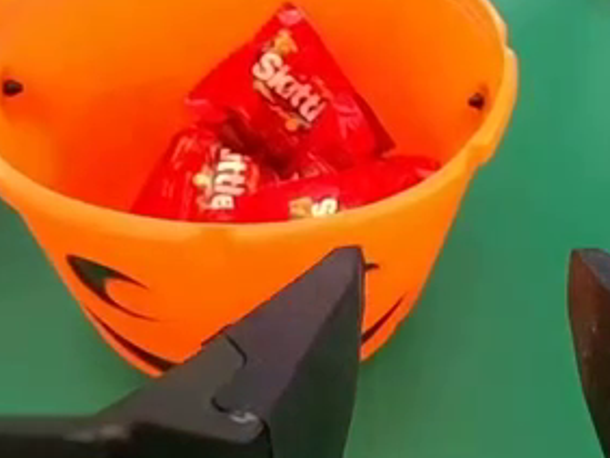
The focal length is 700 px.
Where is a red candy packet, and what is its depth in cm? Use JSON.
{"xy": [275, 91], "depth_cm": 30.8}
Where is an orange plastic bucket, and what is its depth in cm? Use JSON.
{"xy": [122, 11], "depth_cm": 27.5}
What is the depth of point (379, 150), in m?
0.300
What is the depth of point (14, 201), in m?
0.180
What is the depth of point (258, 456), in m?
0.056
